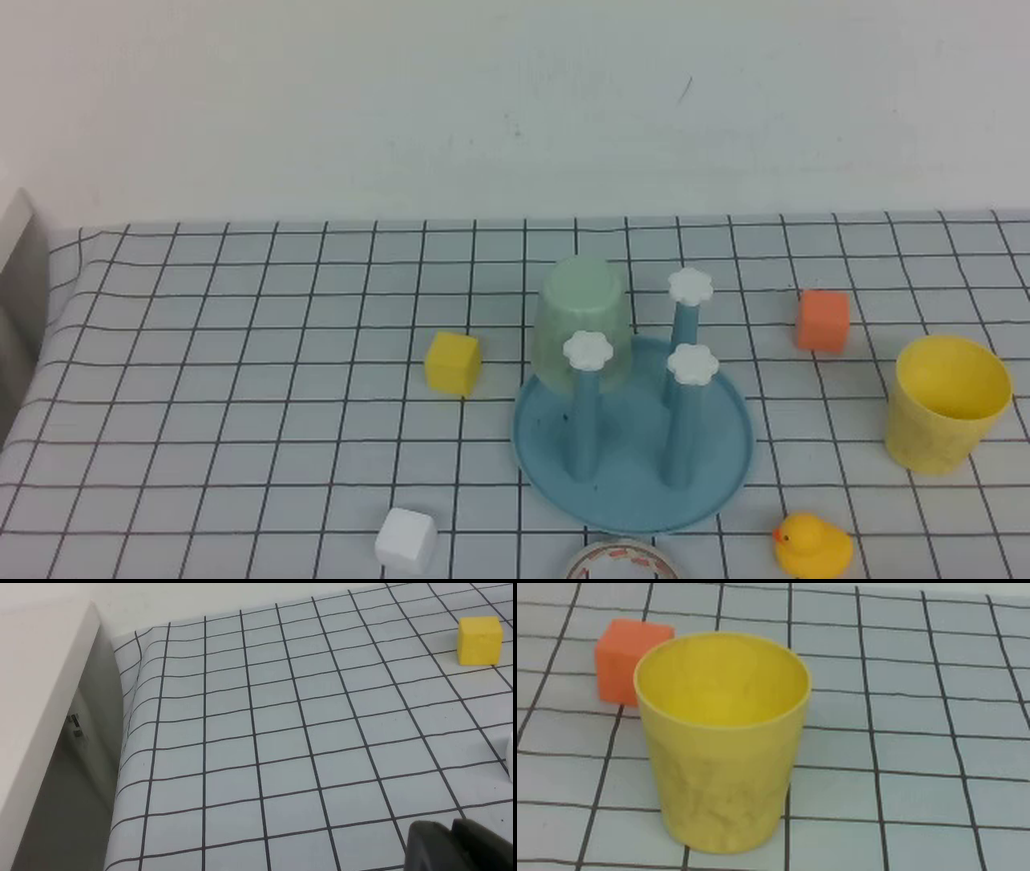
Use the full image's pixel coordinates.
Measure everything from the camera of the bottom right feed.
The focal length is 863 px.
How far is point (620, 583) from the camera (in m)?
0.591
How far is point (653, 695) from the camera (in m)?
0.390
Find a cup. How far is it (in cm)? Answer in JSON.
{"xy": [724, 740], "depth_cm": 35.1}
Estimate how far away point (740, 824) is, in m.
0.395
